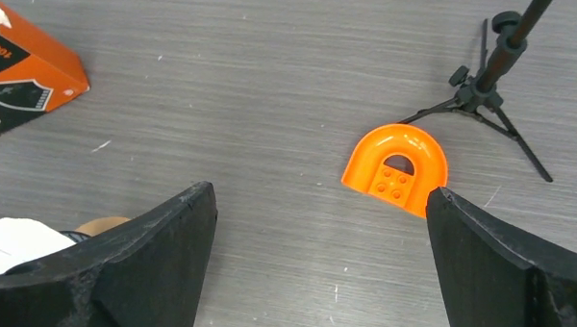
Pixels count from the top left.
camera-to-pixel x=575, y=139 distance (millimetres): 402
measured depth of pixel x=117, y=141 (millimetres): 497
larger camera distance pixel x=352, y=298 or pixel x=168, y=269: pixel x=352, y=298
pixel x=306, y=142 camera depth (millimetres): 455
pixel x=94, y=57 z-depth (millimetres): 526
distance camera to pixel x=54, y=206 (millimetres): 494
